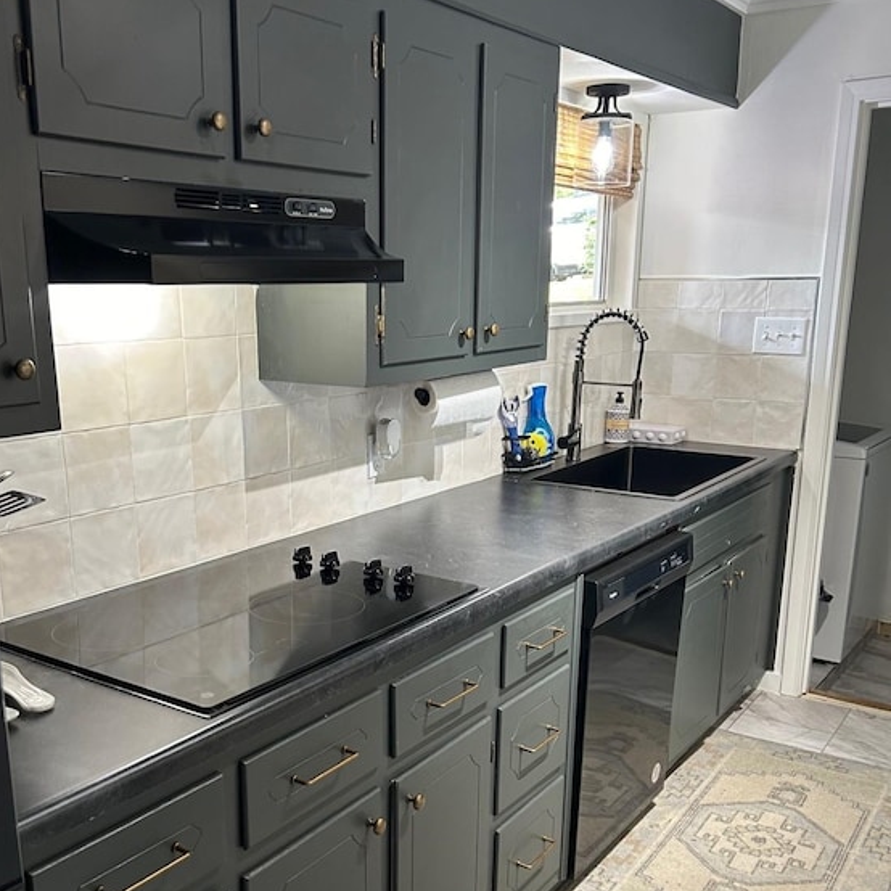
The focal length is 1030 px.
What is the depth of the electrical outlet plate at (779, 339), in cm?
369.3
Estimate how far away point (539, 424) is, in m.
3.39
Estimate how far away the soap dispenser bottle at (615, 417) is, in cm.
383.8
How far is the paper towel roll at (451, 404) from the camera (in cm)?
280.9
